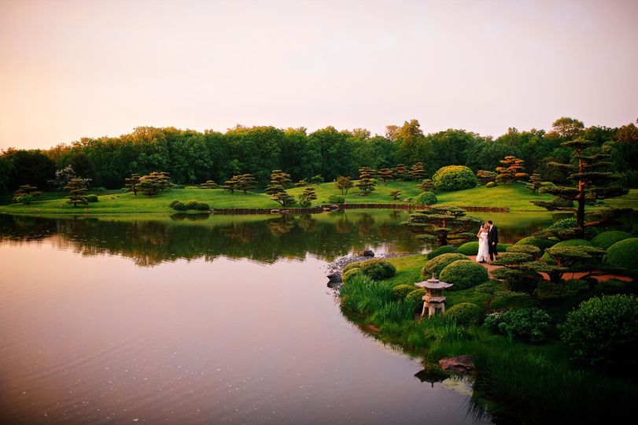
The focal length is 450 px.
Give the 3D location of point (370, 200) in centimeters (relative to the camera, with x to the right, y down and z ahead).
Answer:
(842, -201, 7331)

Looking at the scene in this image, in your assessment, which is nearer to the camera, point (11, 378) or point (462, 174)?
point (11, 378)

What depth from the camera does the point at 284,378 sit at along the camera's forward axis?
39.0ft

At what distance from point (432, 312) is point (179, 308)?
9.82m

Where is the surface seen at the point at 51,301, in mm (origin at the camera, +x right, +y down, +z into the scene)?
(-11223, 3747, 18688)

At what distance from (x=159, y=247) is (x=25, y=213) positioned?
37.3 m

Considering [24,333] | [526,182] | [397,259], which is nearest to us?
[24,333]

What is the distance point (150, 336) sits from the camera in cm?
1480

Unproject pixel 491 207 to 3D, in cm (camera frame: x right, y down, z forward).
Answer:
(2431, -72, 6284)

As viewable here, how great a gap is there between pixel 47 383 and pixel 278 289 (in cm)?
1104

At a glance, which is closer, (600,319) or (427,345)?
(600,319)

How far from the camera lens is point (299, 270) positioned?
25.5 metres

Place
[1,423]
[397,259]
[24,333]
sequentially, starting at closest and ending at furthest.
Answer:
[1,423], [24,333], [397,259]

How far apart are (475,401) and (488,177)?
2948 inches

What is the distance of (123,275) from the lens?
2359 centimetres

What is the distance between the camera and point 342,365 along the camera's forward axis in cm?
1282

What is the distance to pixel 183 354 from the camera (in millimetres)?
13305

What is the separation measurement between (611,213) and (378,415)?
16.3 m

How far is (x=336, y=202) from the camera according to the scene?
2721 inches

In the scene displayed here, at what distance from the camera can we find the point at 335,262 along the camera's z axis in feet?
90.3

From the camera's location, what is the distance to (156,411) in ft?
33.3

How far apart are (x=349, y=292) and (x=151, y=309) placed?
814cm

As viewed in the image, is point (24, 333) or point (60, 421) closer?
point (60, 421)
